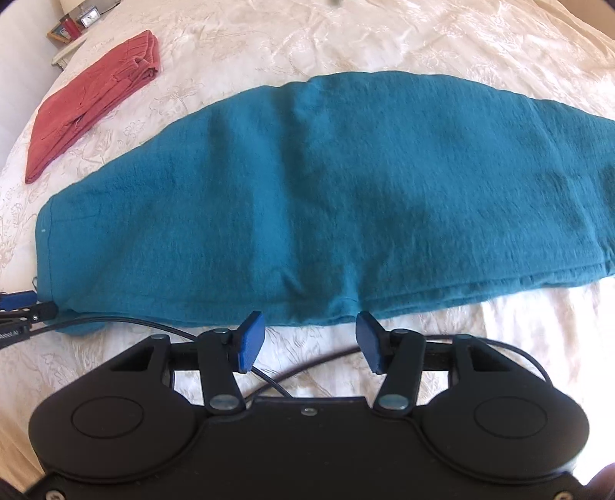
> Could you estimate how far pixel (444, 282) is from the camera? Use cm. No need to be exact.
17 centimetres
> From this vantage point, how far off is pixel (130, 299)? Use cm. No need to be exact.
20 centimetres
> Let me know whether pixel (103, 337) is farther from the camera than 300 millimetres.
no
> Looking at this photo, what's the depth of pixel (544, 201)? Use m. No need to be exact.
0.19 metres
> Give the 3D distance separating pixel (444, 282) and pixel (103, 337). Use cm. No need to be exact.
29 centimetres
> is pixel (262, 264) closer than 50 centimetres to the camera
yes
